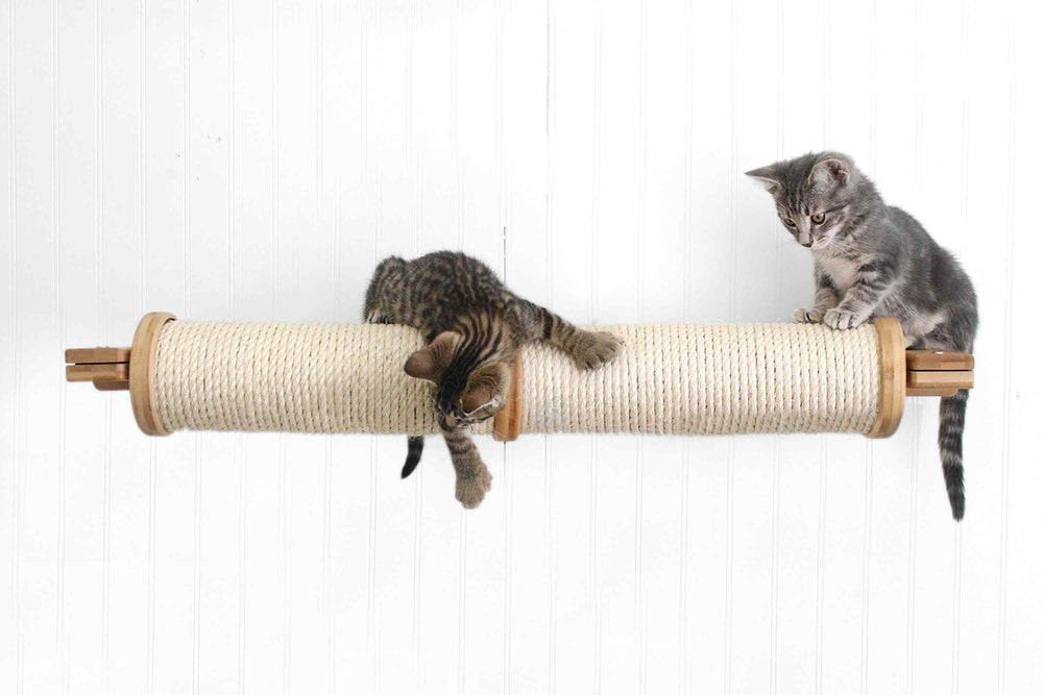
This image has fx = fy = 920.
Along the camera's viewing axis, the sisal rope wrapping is 878 mm out.
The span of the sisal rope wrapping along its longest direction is 682 mm.
